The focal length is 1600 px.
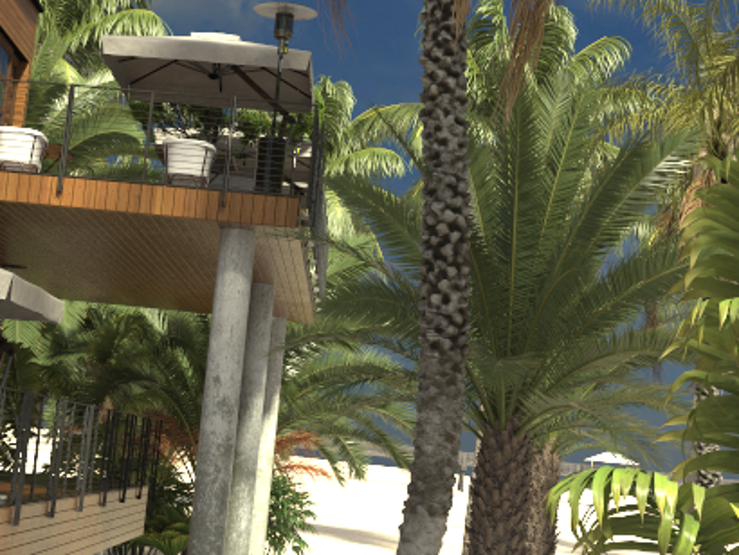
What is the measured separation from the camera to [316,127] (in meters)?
17.4

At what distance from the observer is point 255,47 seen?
17.9 meters

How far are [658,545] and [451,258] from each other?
7.20 meters

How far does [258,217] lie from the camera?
16.4 metres

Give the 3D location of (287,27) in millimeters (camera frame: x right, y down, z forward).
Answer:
(-883, -2691, 17143)

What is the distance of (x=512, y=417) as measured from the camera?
14650mm

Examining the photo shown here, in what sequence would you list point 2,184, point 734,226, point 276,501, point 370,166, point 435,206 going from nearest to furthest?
1. point 734,226
2. point 435,206
3. point 2,184
4. point 276,501
5. point 370,166

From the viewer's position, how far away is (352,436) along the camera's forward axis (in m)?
31.2

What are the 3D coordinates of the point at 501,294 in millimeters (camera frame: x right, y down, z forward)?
(1142, 144, 14156)

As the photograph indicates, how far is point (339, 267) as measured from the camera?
30.2 m

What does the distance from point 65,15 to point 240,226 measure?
26.7m

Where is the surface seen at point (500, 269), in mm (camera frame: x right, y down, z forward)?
(1104, -74, 13854)

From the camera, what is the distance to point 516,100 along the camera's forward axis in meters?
14.1

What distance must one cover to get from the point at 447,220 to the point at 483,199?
1.91 metres

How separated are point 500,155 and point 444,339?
258 cm

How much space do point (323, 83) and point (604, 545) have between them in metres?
50.7

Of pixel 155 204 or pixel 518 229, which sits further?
pixel 155 204

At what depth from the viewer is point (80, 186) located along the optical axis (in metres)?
16.4

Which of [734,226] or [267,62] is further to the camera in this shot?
[267,62]

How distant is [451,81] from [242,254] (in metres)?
4.33

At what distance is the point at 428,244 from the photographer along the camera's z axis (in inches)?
523

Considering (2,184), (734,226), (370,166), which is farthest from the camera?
(370,166)
